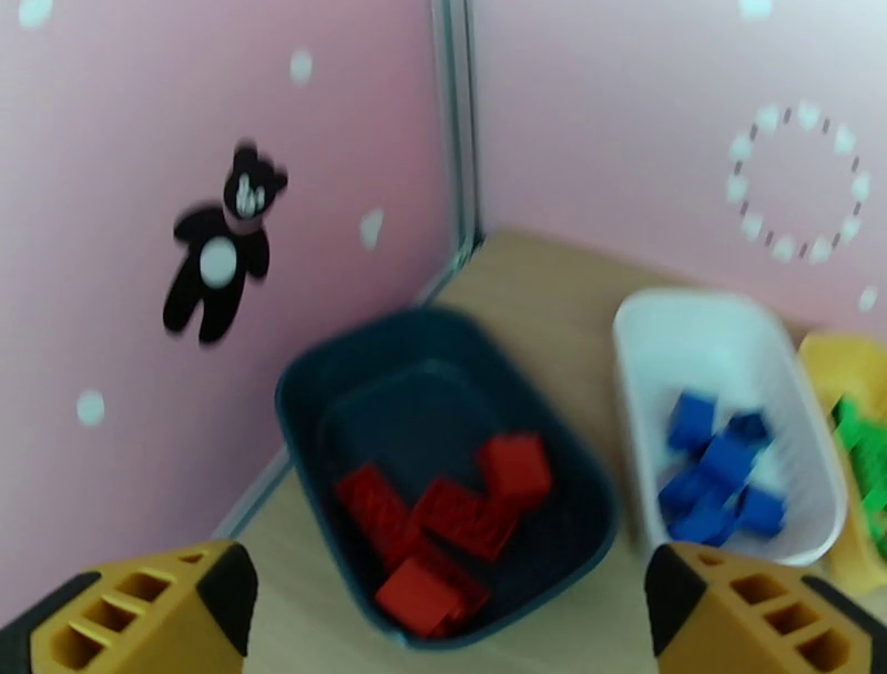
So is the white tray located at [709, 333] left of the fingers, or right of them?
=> right
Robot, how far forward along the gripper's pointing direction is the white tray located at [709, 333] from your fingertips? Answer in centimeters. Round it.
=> 28 centimeters
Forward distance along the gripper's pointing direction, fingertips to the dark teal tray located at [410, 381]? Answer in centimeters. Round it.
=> 28 centimeters
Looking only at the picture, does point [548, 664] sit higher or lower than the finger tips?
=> lower
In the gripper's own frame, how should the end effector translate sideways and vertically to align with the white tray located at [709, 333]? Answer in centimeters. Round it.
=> right 24 centimeters, down 8 centimeters
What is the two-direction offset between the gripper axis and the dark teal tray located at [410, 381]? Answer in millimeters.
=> left 32 millimeters, down 125 millimeters
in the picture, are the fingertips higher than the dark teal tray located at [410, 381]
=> no
